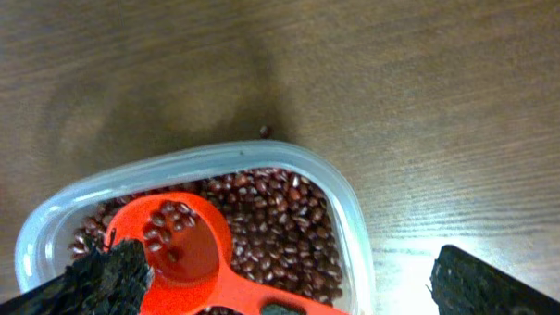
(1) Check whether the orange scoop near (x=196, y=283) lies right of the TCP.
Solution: no
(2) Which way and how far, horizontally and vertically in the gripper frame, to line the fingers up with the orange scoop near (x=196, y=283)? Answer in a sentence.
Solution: Move the gripper 4.9 centimeters to the left and 5.3 centimeters down.
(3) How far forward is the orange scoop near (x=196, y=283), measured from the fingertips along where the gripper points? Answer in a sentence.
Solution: The remaining forward travel before the fingers are even with the orange scoop near (x=196, y=283) is 3.6 centimeters.
